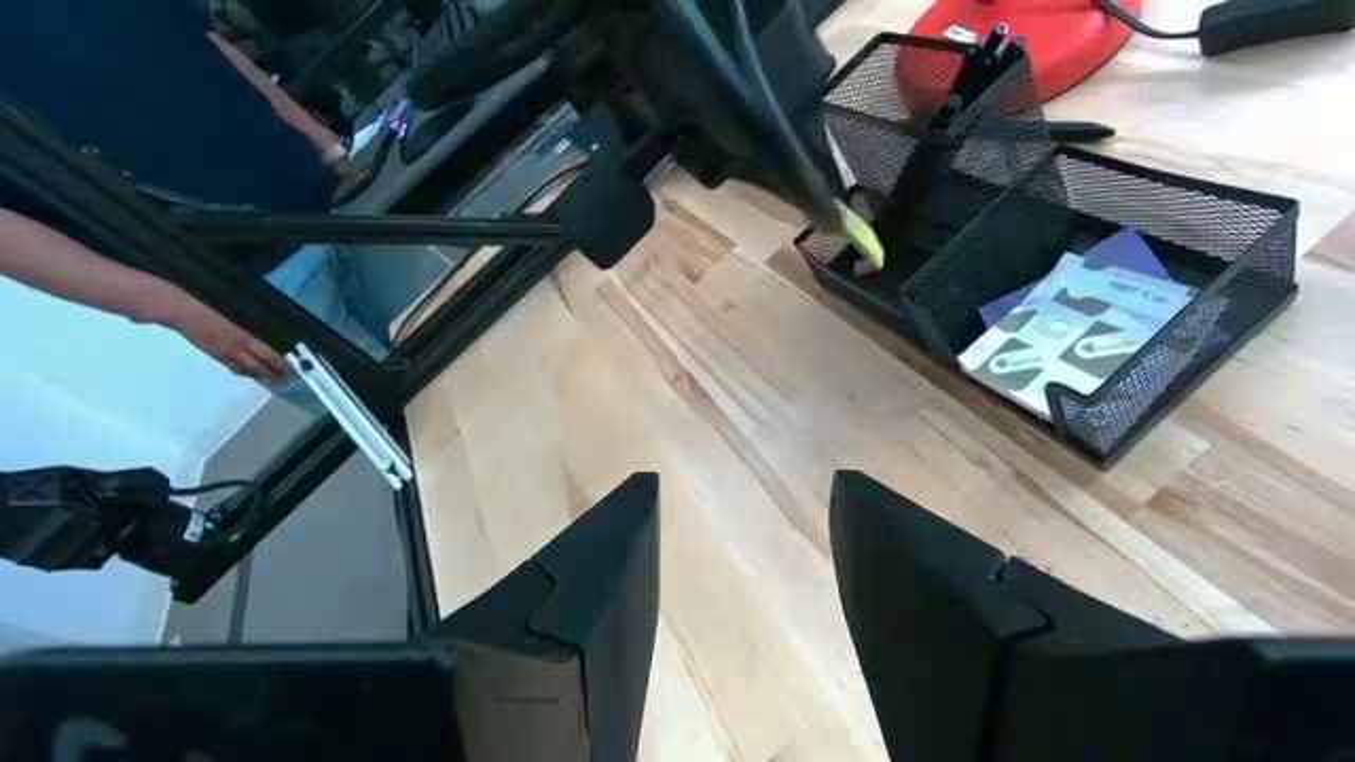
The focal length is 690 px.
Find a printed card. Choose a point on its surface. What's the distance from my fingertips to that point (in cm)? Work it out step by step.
Where the fingertips would meet: pixel (757, 498), depth ≈ 10.9 cm
Printed card: pixel (1080, 318), depth ≈ 30.4 cm
Ahead = object depth − fingertip depth = 30.4 − 10.9 = 19.5 cm
Right of the fingertips ≈ 16.3 cm
Down from the fingertips ≈ -4.7 cm
Distance = √(ahead² + right² + down²) = √(19.5² + 16.3² + (-4.7)²) = 25.8 cm
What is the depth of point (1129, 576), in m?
0.247
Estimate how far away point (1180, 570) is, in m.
0.239
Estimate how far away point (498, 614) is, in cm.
6.2
